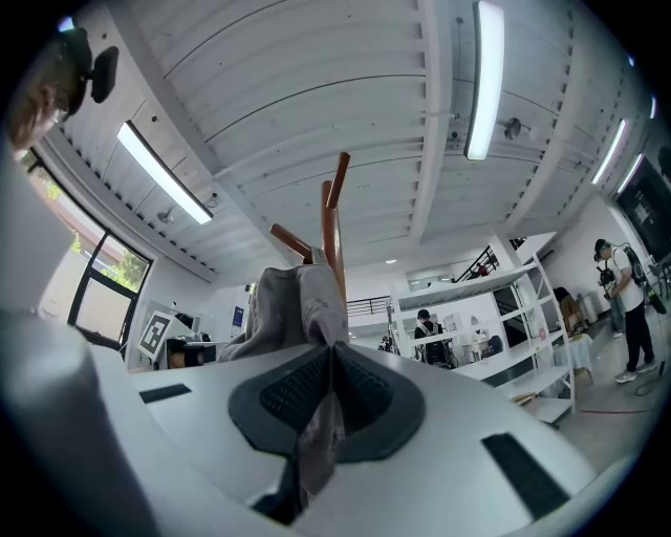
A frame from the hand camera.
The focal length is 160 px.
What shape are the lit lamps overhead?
They are long, narrow strips.
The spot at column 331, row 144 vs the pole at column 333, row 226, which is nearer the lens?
pole at column 333, row 226
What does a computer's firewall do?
It blocks unwanted network traffic.
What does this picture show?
A wide-angle view from a gripper shows its dark jaws at a grey cloth beneath a brown wooden stand, in a white room with shelves and people in the background.
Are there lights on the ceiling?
Yes, several long lights are lit on the ceiling.
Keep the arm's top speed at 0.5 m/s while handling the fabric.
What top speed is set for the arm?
The arm's top speed is set at 0.5 m/s.
